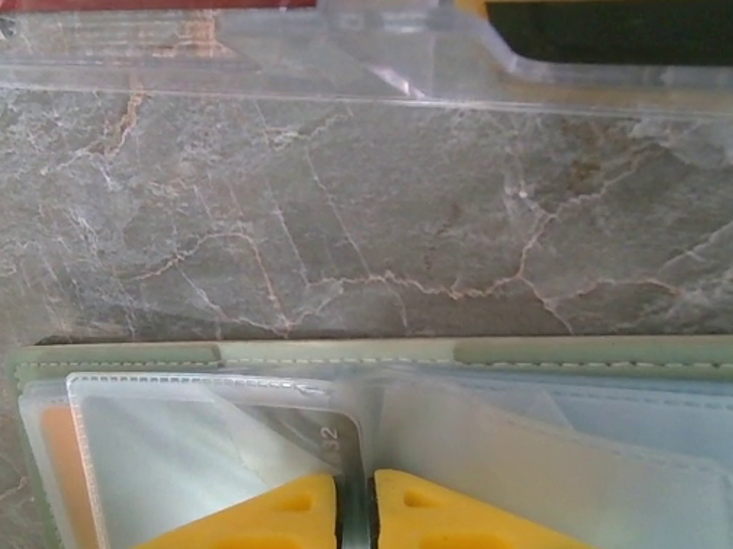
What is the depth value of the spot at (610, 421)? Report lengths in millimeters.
74 mm

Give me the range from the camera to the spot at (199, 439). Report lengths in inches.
3.9 in

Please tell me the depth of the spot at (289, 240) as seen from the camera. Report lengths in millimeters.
92 mm

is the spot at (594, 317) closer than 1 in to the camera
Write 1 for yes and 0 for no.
0

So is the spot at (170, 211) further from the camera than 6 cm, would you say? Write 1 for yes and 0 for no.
1

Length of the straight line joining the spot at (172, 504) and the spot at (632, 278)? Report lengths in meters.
0.090 m

